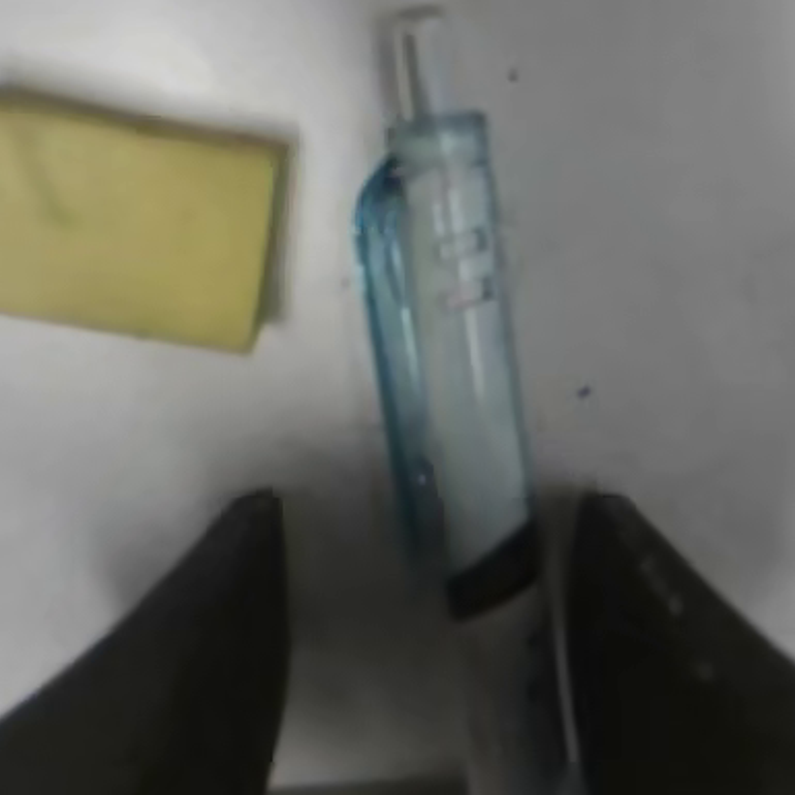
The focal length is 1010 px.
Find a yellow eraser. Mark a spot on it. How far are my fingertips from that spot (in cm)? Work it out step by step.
Where the fingertips would meet: pixel (428, 594), depth ≈ 12.0 cm
Yellow eraser: pixel (100, 219), depth ≈ 10.3 cm
Ahead = object depth - fingertip depth = 10.3 - 12.0 = -1.7 cm
Right of the fingertips ≈ -3.4 cm
Down from the fingertips ≈ -4.3 cm
Distance = √(ahead² + right² + down²) = √((-1.7)² + (-3.4)² + (-4.3)²) = 5.7 cm
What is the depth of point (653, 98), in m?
0.111
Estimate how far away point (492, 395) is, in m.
0.111
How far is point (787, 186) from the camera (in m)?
0.114
